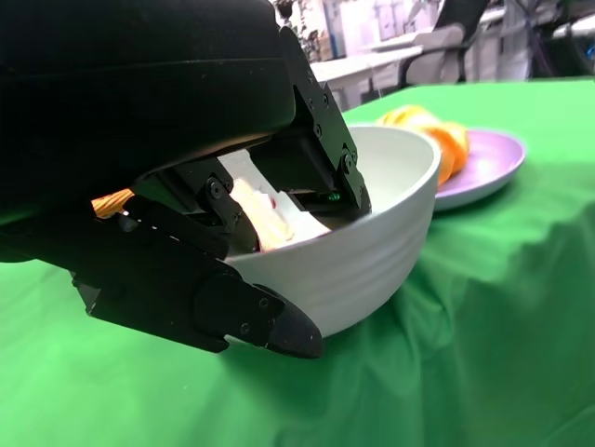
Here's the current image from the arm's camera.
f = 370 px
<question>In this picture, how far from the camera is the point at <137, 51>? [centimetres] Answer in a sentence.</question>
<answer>The distance between the lens and the point at <137, 51> is 6.8 cm.</answer>
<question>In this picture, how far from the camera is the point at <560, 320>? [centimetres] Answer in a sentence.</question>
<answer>The distance between the lens and the point at <560, 320> is 24.7 cm.</answer>
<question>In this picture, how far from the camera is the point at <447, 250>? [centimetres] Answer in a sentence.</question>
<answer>The distance between the lens and the point at <447, 250> is 27.0 cm.</answer>
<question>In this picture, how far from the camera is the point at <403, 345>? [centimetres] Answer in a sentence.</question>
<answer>The distance between the lens and the point at <403, 345> is 20.9 cm.</answer>
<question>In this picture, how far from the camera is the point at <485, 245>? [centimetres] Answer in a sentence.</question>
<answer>The distance between the lens and the point at <485, 245> is 26.4 cm.</answer>
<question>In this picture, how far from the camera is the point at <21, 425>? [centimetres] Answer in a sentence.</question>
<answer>The distance between the lens and the point at <21, 425> is 21.5 cm.</answer>
